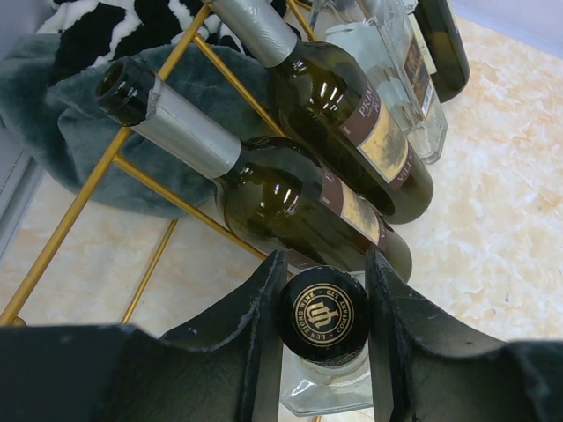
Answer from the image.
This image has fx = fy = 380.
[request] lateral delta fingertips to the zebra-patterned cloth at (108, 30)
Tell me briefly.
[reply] Probably 0.195 metres to the left.
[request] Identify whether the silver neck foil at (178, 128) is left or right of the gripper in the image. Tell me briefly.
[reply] Easy: left.
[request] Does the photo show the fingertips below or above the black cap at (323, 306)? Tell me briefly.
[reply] In the photo, the fingertips are above the black cap at (323, 306).
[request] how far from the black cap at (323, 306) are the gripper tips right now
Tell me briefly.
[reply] 0.036 metres from the fingertips.
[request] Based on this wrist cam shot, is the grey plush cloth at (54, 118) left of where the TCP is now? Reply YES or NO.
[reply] YES
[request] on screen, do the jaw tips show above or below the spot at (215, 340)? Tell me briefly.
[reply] In the photo, the jaw tips are above the spot at (215, 340).
